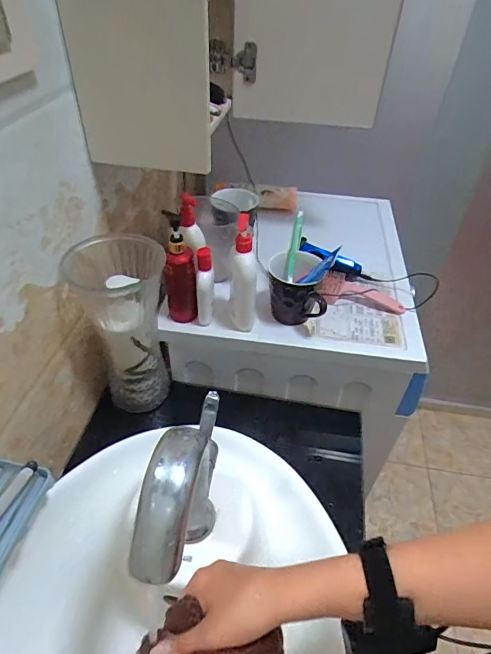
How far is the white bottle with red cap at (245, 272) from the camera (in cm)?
69.2
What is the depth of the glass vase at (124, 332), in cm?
69.0
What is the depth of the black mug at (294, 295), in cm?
74.1
